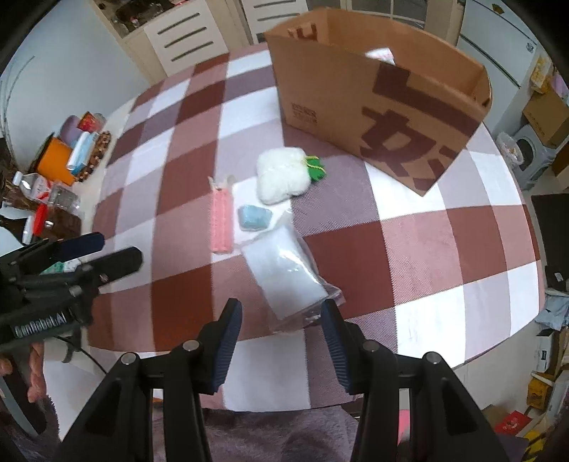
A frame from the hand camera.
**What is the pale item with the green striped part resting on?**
It is resting on the table covered with a checked cloth.

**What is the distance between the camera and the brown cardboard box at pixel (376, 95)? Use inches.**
Roughly 5.7 inches.

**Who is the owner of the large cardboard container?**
The owner of the container cannot be determined from the photo.

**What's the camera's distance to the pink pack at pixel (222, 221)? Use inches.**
Roughly 10.0 inches.

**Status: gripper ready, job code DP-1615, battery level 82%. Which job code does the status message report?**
DP-1615

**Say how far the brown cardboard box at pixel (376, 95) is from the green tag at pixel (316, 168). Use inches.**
Roughly 4.7 inches.

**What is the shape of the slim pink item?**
The slim pink item is a long, narrow rectangle.

